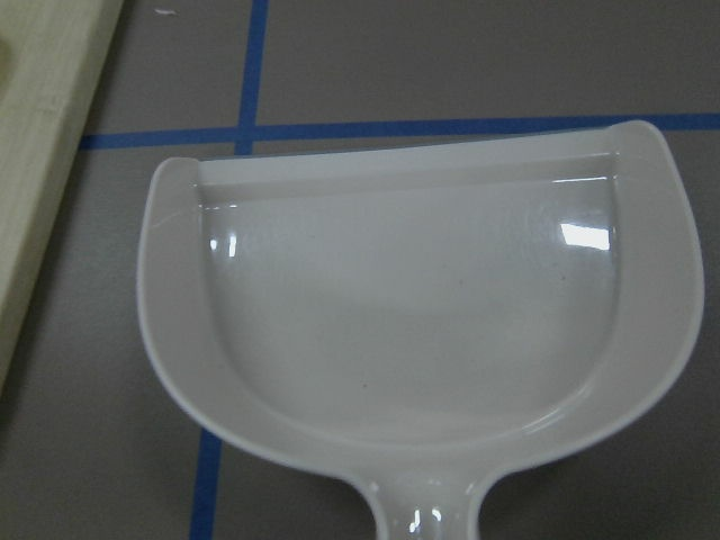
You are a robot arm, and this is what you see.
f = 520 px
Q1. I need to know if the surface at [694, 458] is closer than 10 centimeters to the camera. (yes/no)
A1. No

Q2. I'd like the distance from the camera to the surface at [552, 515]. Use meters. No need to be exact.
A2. 0.21

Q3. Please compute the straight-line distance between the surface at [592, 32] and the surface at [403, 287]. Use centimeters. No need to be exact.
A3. 19

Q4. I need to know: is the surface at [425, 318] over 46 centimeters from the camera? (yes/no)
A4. No

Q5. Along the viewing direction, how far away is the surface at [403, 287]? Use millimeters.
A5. 249

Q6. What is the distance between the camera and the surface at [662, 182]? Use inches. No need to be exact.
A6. 10

